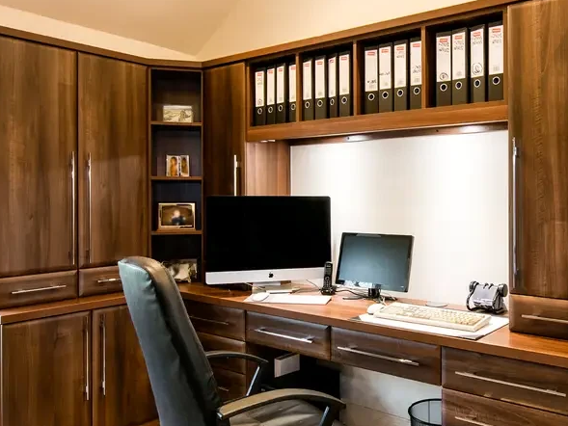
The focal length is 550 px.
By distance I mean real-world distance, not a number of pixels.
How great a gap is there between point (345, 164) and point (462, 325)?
4.33 feet

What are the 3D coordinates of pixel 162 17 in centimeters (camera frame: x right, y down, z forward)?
(-71, -118, 365)

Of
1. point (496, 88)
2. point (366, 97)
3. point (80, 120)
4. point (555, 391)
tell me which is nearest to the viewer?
point (555, 391)

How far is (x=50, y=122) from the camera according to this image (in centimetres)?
303

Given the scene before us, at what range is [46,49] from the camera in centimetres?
302

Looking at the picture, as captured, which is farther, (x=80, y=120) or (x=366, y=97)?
(x=80, y=120)

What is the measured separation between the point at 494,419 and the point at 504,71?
130cm

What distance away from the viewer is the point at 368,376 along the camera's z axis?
2.95 meters

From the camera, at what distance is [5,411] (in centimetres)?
271

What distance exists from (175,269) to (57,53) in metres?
1.30

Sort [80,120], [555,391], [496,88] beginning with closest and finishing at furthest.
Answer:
[555,391], [496,88], [80,120]

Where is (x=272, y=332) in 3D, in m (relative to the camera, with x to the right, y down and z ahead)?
(-0.04, 0.57, 2.66)

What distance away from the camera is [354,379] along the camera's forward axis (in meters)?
3.02

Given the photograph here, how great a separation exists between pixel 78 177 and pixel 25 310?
0.72 m

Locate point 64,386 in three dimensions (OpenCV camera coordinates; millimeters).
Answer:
(-1055, 859, 2920)

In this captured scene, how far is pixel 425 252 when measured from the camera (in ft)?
8.89

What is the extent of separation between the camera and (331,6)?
3179mm

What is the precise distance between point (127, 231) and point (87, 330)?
580mm

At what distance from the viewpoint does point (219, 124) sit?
3373mm

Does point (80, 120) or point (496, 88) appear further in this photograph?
point (80, 120)

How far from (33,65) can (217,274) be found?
133 cm

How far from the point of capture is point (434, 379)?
6.63 feet

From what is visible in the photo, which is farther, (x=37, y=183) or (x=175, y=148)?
(x=175, y=148)
